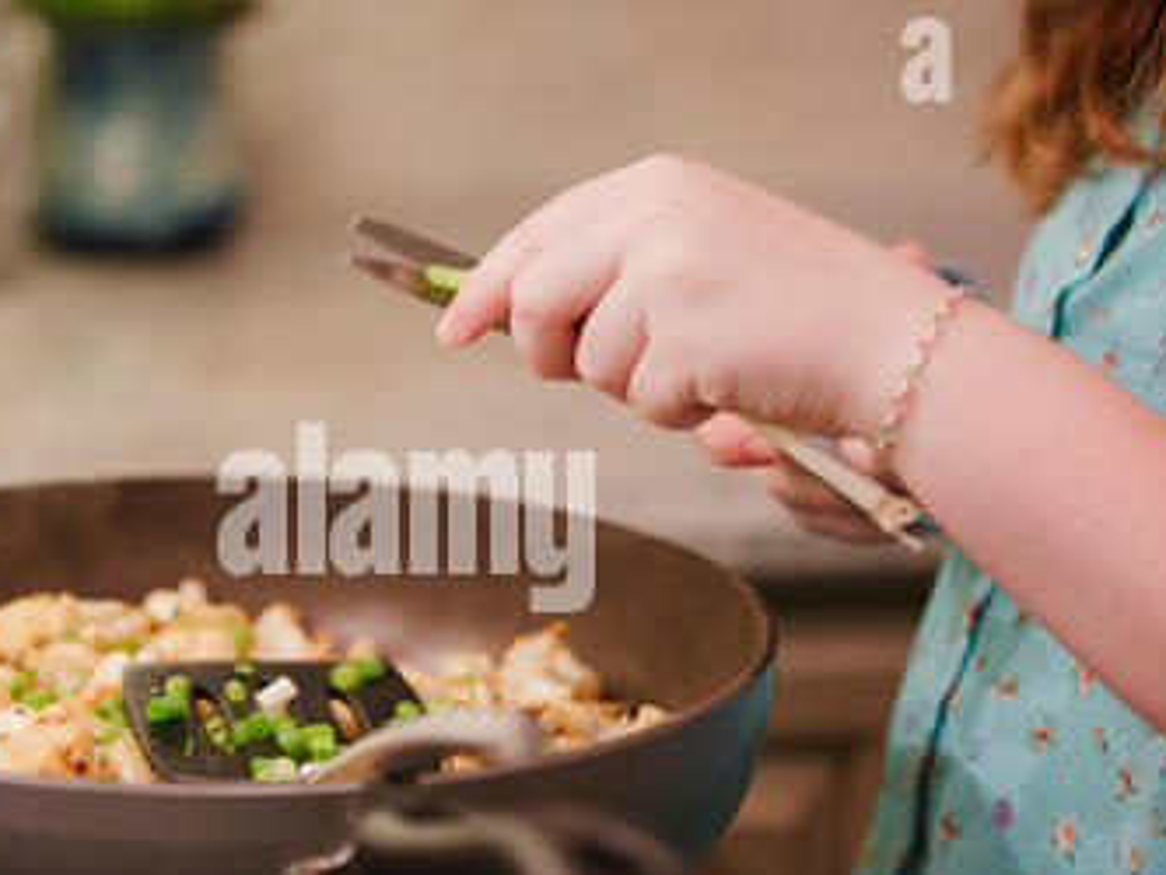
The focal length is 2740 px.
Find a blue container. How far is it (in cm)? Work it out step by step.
Position in the image: (138, 141)
Opposite edges: (131, 29), (145, 250)
Size in the image = sqrt((145 - 131)^2 + (250 - 29)^2) = 221 px
Physical size: about 12.2 cm
Depth = focal length * physical size / size in the image = 2740 * 12.2 / 221 = 151.3 cm
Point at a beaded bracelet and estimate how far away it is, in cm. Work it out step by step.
Position in the image: (915, 369)
Opposite edges: (877, 449), (957, 285)
Size in the image = sqrt((957 - 877)^2 + (449 - 285)^2) = 182 px
Physical size: about 4.9 cm
Depth = focal length * physical size / size in the image = 2740 * 4.9 / 182 = 73.8 cm
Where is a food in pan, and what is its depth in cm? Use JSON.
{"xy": [85, 652], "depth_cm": 84.7}
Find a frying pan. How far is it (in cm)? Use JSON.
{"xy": [218, 845], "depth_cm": 65.0}
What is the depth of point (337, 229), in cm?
161.8
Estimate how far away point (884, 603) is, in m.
1.172
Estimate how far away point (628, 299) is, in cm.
72.7
